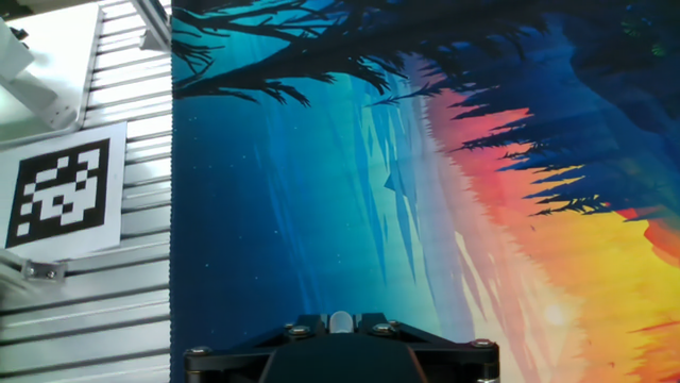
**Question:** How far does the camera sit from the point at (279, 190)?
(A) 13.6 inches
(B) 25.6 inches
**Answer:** (B)

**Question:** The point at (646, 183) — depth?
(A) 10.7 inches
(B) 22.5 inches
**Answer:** (B)

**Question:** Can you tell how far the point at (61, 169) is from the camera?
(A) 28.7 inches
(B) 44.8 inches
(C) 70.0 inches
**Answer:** (A)

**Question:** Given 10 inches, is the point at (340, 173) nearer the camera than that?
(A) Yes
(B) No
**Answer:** (B)

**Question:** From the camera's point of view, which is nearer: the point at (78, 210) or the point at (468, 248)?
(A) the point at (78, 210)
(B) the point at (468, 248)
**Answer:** (B)

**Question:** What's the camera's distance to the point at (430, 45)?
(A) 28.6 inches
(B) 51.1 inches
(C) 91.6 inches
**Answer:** (A)

